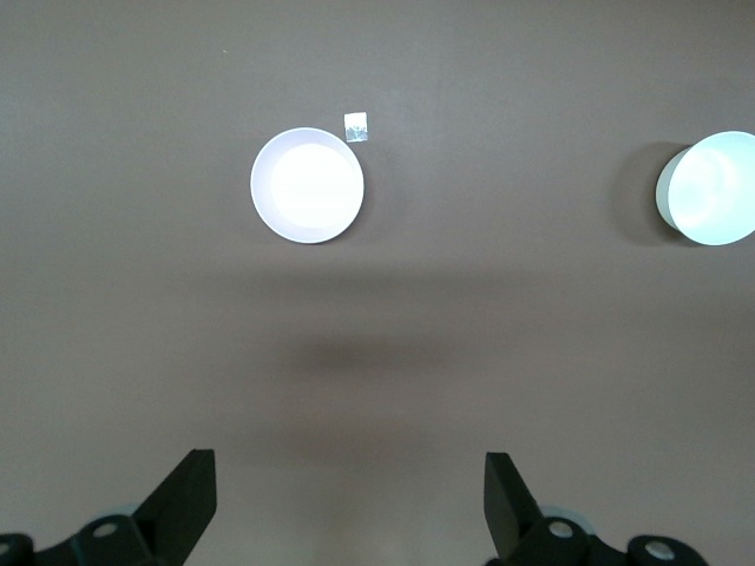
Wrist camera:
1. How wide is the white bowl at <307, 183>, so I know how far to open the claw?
12.4 centimetres
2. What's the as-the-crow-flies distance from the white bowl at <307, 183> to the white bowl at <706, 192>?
45.6 centimetres
